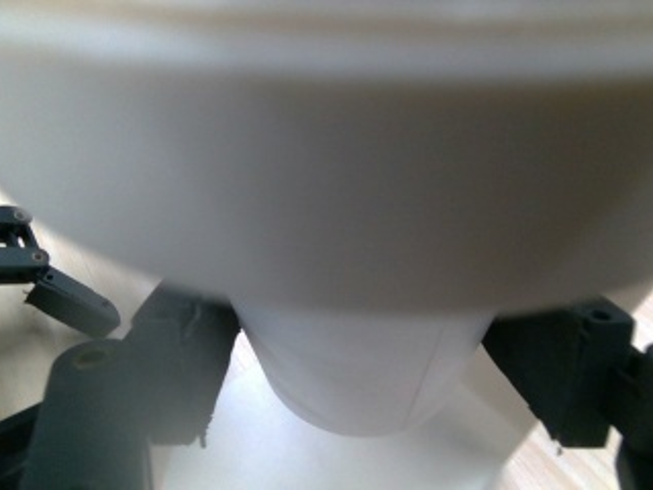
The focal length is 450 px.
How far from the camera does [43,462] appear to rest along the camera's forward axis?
47mm

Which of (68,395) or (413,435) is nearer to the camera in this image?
(68,395)

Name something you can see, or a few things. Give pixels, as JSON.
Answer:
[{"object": "lowest cup", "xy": [362, 368]}]

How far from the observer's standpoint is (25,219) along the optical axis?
204 millimetres

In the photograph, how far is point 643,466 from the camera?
0.07m

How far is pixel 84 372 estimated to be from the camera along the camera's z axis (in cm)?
6.0

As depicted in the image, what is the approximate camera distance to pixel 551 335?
0.08 meters

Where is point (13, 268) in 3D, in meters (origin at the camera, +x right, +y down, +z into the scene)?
(-0.136, 0.010, 0.189)

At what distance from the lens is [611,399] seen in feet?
0.24

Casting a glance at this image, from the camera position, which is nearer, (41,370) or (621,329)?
(621,329)

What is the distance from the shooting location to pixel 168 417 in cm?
7.1

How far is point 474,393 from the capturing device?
210 mm

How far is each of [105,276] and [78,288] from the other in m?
0.05

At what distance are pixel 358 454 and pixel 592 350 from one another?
5.45 inches

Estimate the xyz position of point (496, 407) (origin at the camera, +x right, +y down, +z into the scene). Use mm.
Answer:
(78, 75, 204)

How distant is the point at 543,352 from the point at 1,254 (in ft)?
0.68
